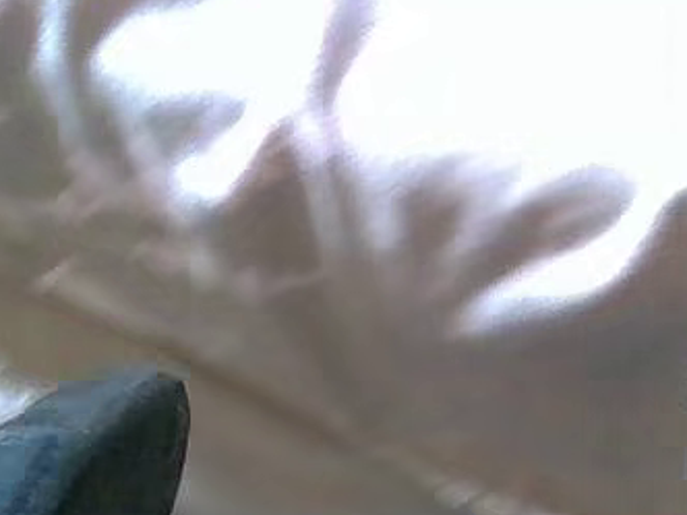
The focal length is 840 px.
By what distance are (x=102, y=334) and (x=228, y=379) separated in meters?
0.042

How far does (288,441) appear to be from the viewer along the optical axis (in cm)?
25.3

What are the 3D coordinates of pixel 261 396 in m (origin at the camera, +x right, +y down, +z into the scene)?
(-0.024, 0.042, 0.250)

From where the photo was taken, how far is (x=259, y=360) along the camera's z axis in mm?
247

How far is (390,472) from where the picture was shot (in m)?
0.247

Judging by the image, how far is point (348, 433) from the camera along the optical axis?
0.245 meters

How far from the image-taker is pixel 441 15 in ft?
0.518

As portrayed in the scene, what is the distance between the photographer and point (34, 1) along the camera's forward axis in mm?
177

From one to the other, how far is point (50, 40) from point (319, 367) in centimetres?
10.8

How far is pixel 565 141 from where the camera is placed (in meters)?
0.154

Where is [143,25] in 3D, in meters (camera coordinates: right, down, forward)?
(-0.039, -0.046, 0.176)

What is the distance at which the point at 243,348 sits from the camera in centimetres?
24.7

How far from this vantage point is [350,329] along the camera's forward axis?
21.8 centimetres

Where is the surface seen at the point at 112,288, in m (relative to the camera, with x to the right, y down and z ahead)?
(-0.069, 0.010, 0.258)
